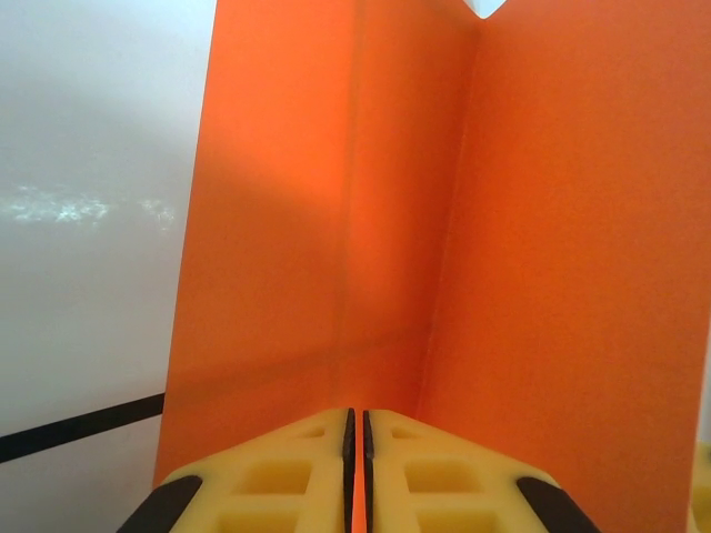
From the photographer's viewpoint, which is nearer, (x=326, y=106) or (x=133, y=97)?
(x=133, y=97)

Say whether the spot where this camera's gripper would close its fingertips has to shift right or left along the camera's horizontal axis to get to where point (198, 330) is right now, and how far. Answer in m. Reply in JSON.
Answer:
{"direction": "left", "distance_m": 0.032}

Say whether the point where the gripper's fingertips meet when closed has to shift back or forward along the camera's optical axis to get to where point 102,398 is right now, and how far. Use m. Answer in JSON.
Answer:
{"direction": "back", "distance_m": 0.022}

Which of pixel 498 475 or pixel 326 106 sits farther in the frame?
pixel 326 106

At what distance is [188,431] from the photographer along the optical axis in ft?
0.284

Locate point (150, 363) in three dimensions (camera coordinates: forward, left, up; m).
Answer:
(0.078, 0.036, -0.017)

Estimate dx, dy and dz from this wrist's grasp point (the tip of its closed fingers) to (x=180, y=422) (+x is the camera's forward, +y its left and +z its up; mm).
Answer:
(-9, 35, 4)

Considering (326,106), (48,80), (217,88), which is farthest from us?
(326,106)

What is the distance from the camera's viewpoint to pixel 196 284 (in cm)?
8.4

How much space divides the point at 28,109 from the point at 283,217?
49mm

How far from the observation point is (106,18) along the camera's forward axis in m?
0.065

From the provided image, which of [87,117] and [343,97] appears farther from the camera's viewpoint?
[343,97]

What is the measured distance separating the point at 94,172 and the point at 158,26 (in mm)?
26

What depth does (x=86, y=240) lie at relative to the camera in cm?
6.7

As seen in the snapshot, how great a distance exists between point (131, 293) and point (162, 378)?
17 millimetres

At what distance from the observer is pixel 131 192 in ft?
0.234

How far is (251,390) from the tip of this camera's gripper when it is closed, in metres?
0.025

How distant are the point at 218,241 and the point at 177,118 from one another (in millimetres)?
24

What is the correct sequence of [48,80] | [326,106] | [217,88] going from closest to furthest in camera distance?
[48,80] → [217,88] → [326,106]

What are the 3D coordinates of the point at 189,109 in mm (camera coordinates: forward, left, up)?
(77, 29, 28)

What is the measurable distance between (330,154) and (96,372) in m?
0.067

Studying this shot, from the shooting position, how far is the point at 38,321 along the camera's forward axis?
64mm

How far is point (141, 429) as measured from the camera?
0.078 metres

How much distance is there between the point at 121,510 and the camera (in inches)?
3.03

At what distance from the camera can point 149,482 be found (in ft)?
0.264

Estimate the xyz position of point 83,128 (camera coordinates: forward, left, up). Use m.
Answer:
(0.065, 0.040, 0.021)

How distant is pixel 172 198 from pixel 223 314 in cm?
2.6
